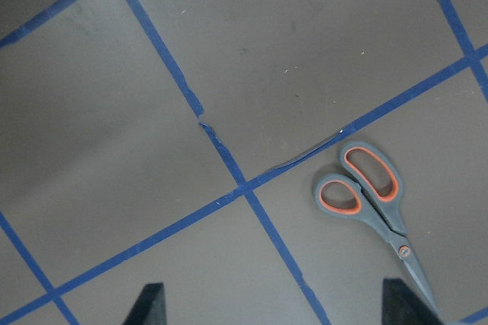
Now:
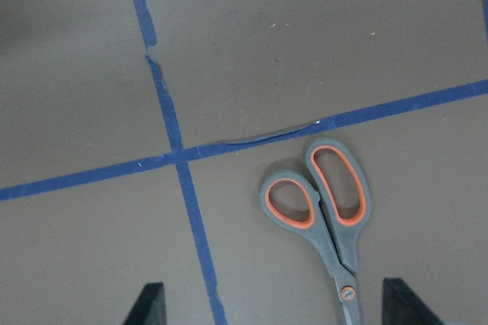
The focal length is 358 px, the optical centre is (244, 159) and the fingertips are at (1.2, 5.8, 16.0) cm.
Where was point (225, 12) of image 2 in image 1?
[248, 73]
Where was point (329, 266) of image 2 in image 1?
[383, 236]
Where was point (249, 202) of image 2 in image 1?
[308, 206]
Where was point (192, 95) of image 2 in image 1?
[242, 141]
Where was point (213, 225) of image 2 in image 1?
[286, 231]
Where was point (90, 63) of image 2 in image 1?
[159, 141]
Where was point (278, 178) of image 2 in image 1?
[324, 182]
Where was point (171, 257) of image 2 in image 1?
[261, 264]
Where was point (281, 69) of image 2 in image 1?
[301, 101]
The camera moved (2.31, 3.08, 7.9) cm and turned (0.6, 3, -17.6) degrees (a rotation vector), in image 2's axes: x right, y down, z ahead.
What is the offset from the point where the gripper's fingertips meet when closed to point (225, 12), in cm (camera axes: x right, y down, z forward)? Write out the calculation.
Match in image 1: (248, 73)
Lens distortion: small
With the camera's turn undone = (248, 73) rotated by (-0.6, -3, 17.6) degrees = (255, 79)
Parallax in y = 79 − 12 = 67 px
Pixels from centre = 79 − 159 = -80 px
Depth = (focal length × move down − pixels from centre × move ahead) / parallax = (358 × 3.08 − (-80) × 7.9) / 67 = (1102.64 − (-632)) / 67 = 1734.64 / 67 = 25.9 cm
Right of the camera = (x − centre x) × depth / focal length = (225 − 244) × 25.9 / 358 = -1.4 cm
Down from the camera = (y − centre y) × depth / focal length = (12 − 159) × 25.9 / 358 = -10.6 cm
From the fingertips = (right, down, depth) − fingertips = (-1.4, -10.6, 25.9) − (1.2, 5.8, 16.0) = (-2.6, -16.4, 9.9) cm
Would the fingertips close on that exact spot? no
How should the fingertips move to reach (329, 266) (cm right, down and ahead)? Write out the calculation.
Match in image 1: (383, 236)
Lens distortion: small
With the camera's turn undone = (383, 236) rotated by (-0.6, -3, 17.6) degrees = (333, 274)
Parallax in y = 274 − 266 = 8 px, too small to triangulate
Estimated depth ≈ 27.6 cm
Right of the camera = (x − centre x) × depth / focal length = (329 − 244) × 27.6 / 358 = 6.6 cm
Down from the camera = (y − centre y) × depth / focal length = (266 − 159) × 27.6 / 358 = 8.2 cm
From the fingertips = (right, down, depth) − fingertips = (6.6, 8.2, 27.6) − (1.2, 5.8, 16.0) = (5.4, 2.4, 11.6) cm
Would the fingertips close on that exact spot? no
